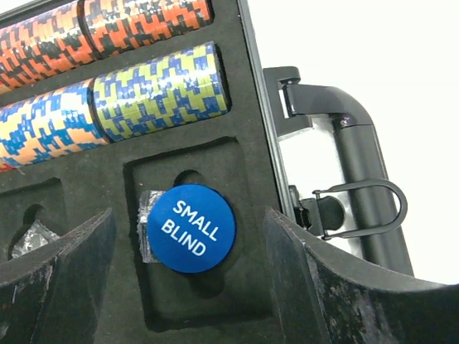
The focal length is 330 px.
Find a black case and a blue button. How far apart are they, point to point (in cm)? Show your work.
Black case: at (159, 310), depth ≈ 17.6 cm
Blue button: at (190, 222), depth ≈ 17.7 cm
Difference in the image plane ≈ 5.1 cm
Depth difference = 17.7 - 17.6 = 0.1 cm
Total distance = √(difference in the image plane² + depth difference²) = √(5.1² + 0.1²) = 5.1 cm
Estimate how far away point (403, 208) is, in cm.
17.0
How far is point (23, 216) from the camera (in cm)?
21.2
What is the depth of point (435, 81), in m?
0.192
